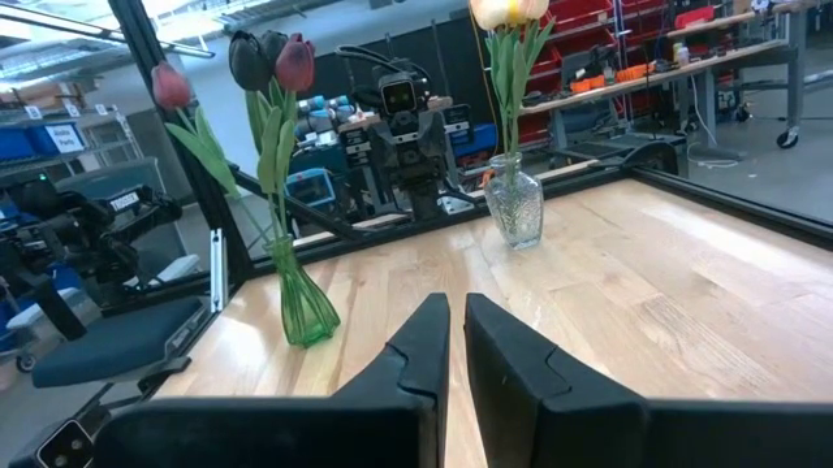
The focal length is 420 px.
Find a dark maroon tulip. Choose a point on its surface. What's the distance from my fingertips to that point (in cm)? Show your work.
Where the fingertips would meet: at (458, 307), depth ≈ 10.9 cm
Dark maroon tulip: at (296, 60), depth ≈ 36.9 cm
Ahead = object depth - fingertip depth = 36.9 - 10.9 = 26.0 cm
Right of the fingertips ≈ -11.8 cm
Down from the fingertips ≈ -17.4 cm
Total distance = √(ahead² + right² + down²) = √(26.0² + (-11.8)² + (-17.4)²) = 33.4 cm
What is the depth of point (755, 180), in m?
2.712
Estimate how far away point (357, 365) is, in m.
0.429
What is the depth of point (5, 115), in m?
3.032
